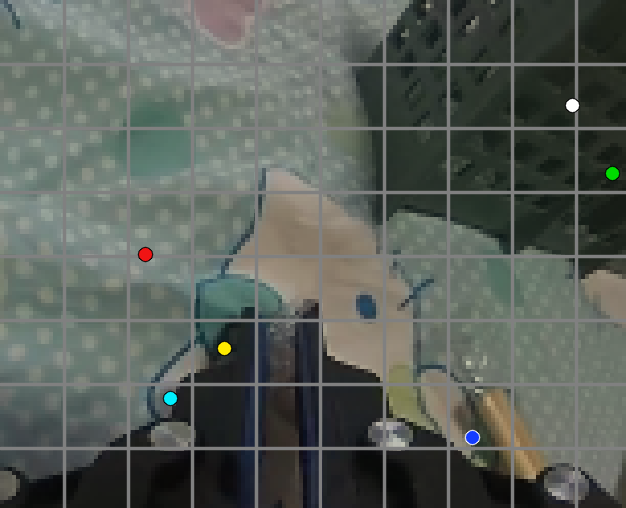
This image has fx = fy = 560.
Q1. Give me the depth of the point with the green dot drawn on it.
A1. Approximately 16.0 centimetres

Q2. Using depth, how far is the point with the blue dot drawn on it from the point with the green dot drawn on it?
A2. Approximately 9.2 centimetres

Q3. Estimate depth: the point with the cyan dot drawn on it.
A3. Approximately 11.1 centimetres

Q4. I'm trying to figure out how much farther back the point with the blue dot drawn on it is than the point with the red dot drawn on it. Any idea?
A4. Approximately 2.5 centimetres

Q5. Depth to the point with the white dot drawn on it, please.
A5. Approximately 13.5 centimetres

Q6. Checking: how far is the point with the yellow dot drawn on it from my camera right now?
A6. Approximately 12.2 centimetres

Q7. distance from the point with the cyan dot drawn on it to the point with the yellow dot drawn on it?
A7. Approximately 1.8 centimetres

